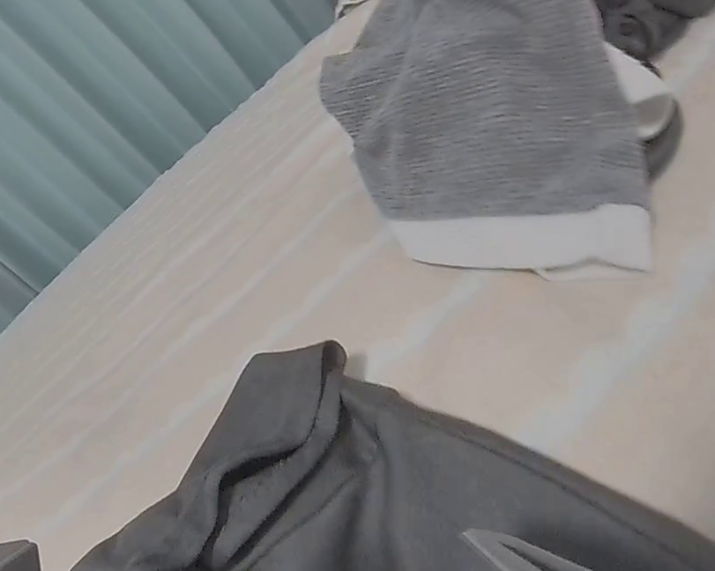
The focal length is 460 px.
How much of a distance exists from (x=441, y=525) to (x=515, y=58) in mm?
182

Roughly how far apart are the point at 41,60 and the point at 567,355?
57.87 inches

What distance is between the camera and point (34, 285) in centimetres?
127.6

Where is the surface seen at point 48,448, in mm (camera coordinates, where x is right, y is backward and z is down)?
(-267, -325, 146)

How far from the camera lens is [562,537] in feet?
0.356

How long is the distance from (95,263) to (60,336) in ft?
0.796

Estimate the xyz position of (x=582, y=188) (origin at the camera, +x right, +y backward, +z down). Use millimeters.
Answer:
(92, -182, -39)

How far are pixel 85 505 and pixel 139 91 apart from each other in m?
1.289

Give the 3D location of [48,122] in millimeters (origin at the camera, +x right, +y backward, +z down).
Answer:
(-890, -1116, -513)

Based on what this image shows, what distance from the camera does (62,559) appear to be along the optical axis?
0.703ft

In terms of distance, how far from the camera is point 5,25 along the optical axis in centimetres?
95.3

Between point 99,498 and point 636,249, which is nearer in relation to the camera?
point 636,249

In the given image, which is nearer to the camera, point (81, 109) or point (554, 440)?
point (554, 440)

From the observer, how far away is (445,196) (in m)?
0.219

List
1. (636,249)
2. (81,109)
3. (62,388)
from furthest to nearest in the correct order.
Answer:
1. (81,109)
2. (62,388)
3. (636,249)

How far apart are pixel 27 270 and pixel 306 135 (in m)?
1.279

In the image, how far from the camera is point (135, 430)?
27.4 centimetres

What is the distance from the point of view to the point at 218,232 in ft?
1.472

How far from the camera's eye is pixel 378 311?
23.2 cm

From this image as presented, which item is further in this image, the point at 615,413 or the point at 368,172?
the point at 368,172

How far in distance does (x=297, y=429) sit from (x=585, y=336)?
0.113m

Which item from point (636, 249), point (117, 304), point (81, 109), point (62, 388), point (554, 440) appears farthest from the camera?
point (81, 109)

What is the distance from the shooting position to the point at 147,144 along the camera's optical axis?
4.175ft
